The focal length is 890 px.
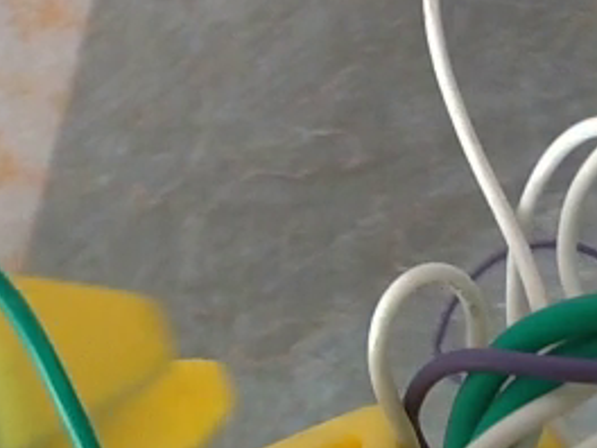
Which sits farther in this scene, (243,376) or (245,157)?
(245,157)

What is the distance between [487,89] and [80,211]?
39.9cm

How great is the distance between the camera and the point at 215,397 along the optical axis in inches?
10.02

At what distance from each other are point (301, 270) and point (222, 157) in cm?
11.7

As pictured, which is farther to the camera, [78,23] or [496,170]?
[78,23]

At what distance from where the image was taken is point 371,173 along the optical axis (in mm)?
424

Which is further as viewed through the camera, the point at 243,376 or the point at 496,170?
the point at 243,376

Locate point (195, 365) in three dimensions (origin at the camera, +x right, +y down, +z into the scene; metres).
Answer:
(-0.027, 0.038, 0.258)

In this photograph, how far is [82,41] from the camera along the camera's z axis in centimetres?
77.5

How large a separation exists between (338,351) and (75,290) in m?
0.256

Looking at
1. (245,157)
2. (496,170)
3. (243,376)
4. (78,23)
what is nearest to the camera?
(496,170)

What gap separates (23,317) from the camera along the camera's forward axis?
0.530ft

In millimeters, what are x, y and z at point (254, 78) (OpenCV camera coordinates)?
(-26, -87, 532)

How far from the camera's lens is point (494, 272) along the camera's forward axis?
1.148 feet

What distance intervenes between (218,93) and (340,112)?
0.132 m

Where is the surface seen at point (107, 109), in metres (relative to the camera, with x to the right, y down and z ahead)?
(-0.143, -0.088, 0.695)

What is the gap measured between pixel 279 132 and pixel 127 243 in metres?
0.165

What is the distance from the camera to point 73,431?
0.528 feet

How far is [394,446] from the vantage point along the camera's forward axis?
3.28 inches

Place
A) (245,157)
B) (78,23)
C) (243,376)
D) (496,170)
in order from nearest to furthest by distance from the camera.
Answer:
(496,170) → (243,376) → (245,157) → (78,23)

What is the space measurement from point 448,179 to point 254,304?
0.145 metres

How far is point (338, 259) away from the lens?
43.3 cm

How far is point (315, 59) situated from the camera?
1.591ft
